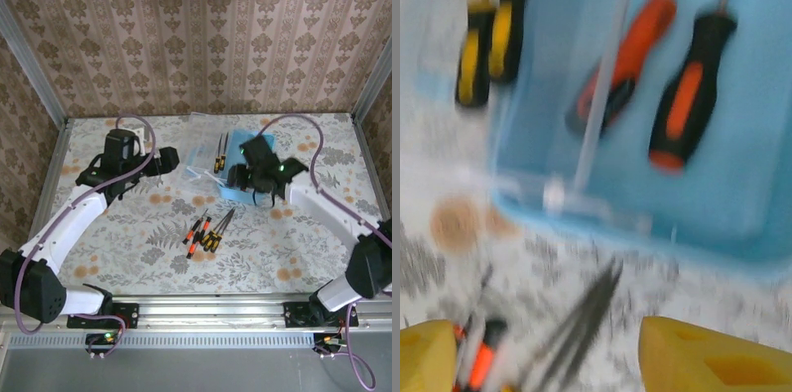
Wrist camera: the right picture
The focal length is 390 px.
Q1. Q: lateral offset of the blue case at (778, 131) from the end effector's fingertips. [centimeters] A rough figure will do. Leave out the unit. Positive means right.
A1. +14

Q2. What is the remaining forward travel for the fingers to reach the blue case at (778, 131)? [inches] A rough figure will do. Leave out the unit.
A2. 6

